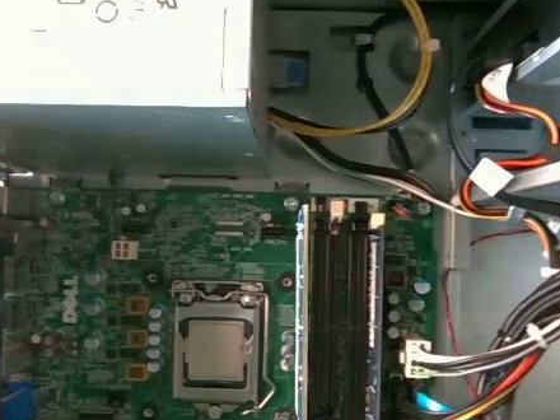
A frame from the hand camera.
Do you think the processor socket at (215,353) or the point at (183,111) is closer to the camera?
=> the point at (183,111)
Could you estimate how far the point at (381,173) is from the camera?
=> 28cm
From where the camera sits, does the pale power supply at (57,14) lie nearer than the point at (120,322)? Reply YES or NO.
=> YES
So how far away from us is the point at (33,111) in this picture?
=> 15cm
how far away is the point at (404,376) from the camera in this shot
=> 26cm
